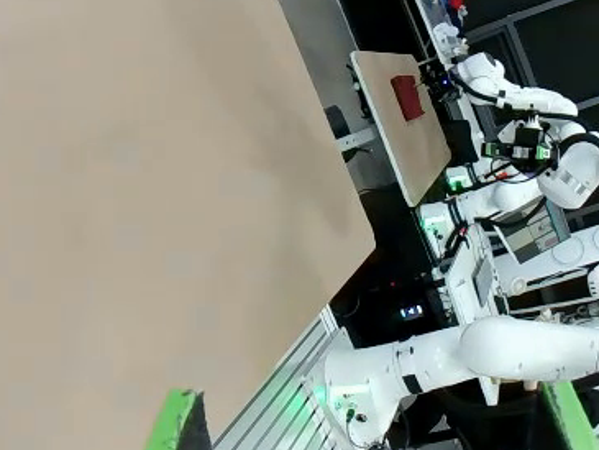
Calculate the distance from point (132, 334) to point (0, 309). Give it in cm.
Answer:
~15.2 centimetres
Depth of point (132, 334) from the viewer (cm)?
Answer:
~56.4 centimetres
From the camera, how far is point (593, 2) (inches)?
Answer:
~146.8 inches
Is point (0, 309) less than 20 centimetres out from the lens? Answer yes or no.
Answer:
no
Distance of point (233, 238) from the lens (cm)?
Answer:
~78.3 centimetres
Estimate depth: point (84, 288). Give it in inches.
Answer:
~20.9 inches
